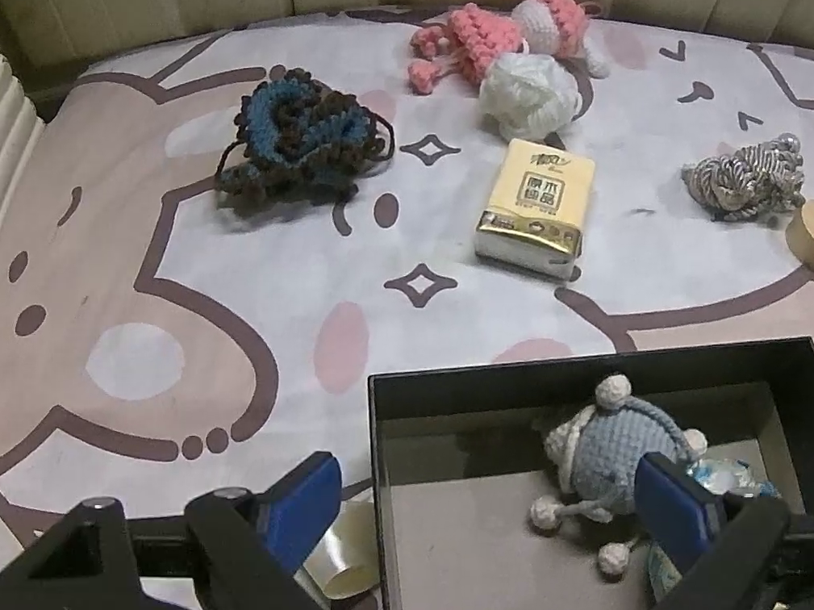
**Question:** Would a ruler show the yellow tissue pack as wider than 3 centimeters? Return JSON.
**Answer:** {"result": true}

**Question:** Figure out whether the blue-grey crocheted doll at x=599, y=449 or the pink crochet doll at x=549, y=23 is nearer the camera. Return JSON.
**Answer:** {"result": "blue-grey crocheted doll"}

